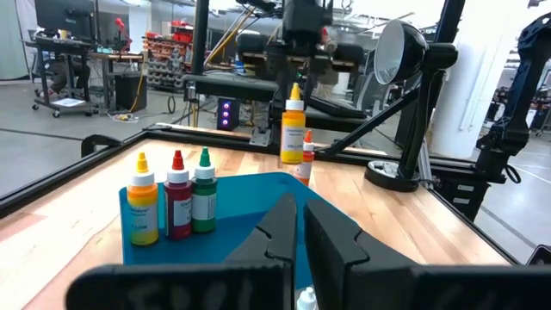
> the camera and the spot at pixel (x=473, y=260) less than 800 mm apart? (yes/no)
Yes.
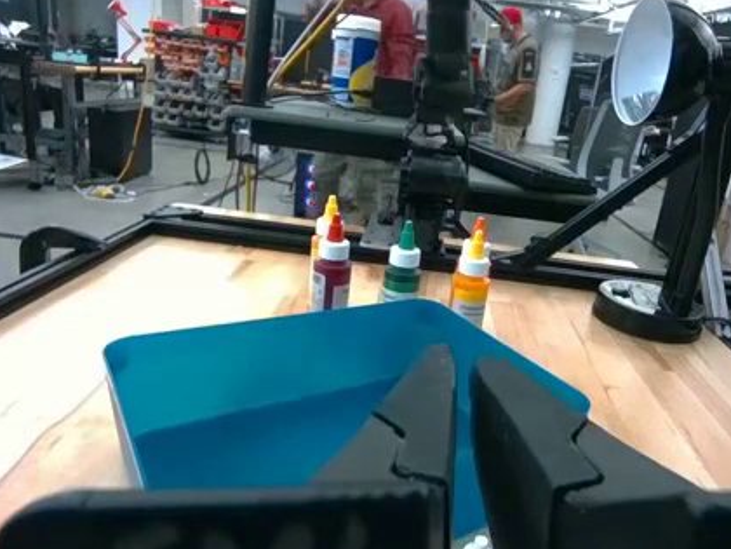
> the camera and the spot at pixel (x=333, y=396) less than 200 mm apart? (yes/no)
No.
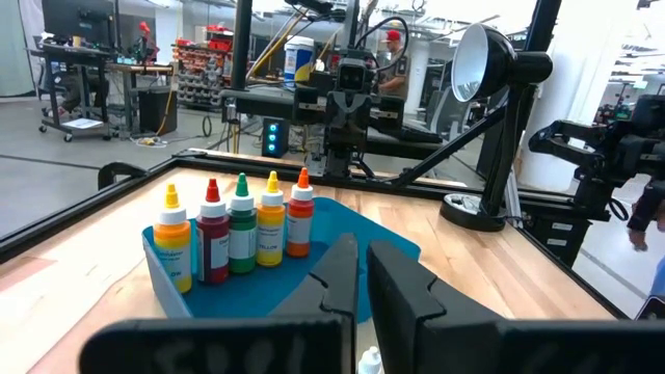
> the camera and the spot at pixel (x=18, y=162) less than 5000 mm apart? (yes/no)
Yes.
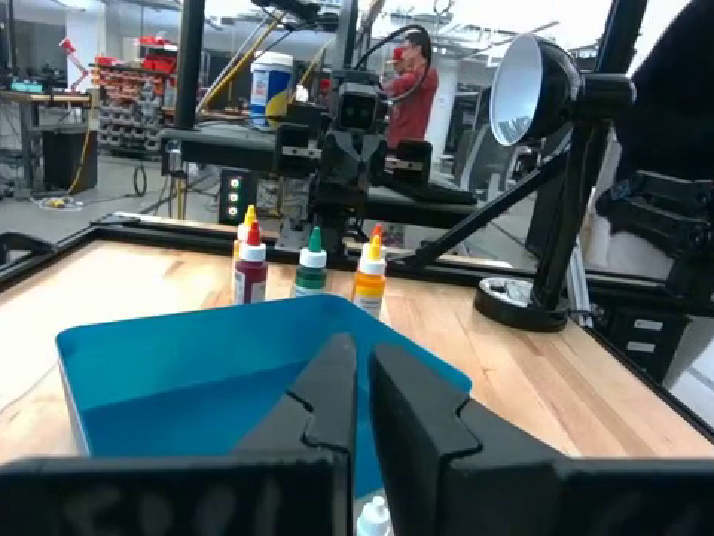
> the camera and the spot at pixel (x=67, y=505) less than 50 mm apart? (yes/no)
Yes.
